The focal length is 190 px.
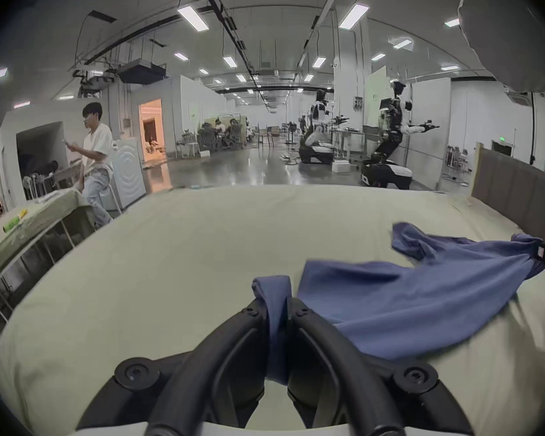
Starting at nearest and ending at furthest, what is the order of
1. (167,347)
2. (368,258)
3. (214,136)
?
1. (167,347)
2. (368,258)
3. (214,136)

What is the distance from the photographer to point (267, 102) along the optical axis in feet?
21.384

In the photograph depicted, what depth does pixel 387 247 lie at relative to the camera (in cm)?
38.8

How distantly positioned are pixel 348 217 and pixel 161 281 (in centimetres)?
51.7

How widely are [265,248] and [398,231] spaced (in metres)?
0.348

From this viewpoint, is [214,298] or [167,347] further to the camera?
[214,298]

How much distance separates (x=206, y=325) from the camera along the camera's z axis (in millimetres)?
232

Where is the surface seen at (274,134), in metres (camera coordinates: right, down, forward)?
(0.062, -3.135, 6.635)

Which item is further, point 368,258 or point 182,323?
point 368,258

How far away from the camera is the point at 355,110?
483.4 centimetres

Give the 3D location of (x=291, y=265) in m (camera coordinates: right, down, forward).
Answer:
(0.037, 0.092, 0.357)

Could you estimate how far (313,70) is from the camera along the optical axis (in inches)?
233.46

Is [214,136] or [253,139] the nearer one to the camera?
[214,136]

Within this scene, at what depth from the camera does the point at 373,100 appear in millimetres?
3130

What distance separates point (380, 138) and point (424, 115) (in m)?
1.070

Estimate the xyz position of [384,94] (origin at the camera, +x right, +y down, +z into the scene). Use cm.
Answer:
(208.8, -234.2, 263.2)

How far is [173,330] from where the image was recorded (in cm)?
21.9

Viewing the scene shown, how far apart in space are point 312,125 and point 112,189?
3.623 meters

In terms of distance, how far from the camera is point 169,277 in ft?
1.059

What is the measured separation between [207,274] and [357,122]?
6.182 meters

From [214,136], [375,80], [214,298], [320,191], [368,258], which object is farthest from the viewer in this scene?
[214,136]

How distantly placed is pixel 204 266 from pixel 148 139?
26.186 ft

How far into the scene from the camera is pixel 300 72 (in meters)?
6.129
